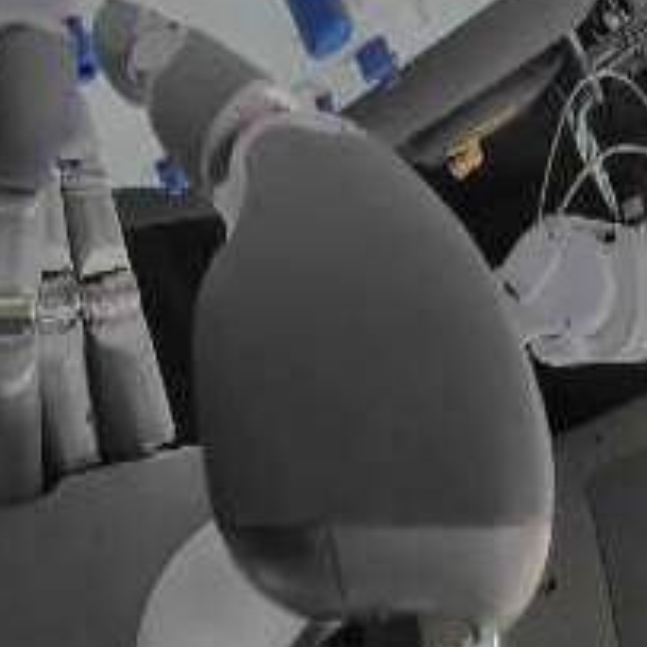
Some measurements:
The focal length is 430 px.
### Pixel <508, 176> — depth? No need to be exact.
2.75 metres

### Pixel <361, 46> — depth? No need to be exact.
0.25 metres

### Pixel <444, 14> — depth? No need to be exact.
0.29 metres

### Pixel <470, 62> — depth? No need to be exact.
0.49 metres

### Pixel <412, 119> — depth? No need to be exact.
0.63 metres

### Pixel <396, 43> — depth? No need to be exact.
0.29 metres

